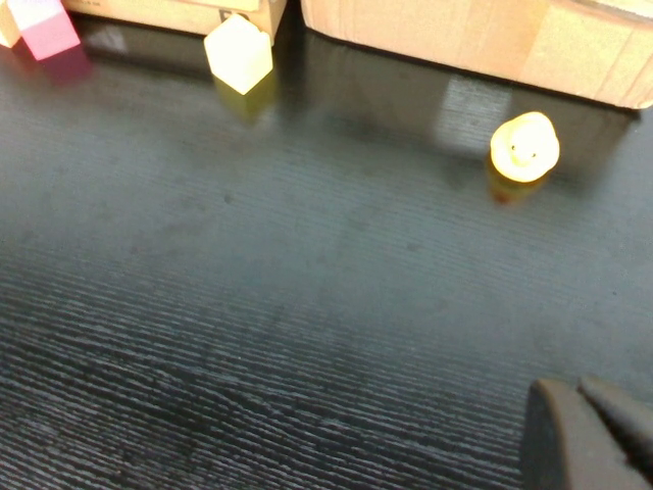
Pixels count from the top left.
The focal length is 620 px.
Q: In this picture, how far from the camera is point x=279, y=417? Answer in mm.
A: Somewhere near 390 mm.
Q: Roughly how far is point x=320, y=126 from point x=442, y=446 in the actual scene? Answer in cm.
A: Close to 24.7 cm.
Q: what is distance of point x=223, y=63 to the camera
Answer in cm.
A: The depth is 47.7 cm.
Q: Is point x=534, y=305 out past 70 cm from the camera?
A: No.
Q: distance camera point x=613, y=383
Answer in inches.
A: It's roughly 15.8 in from the lens.
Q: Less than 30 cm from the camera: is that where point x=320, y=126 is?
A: No.
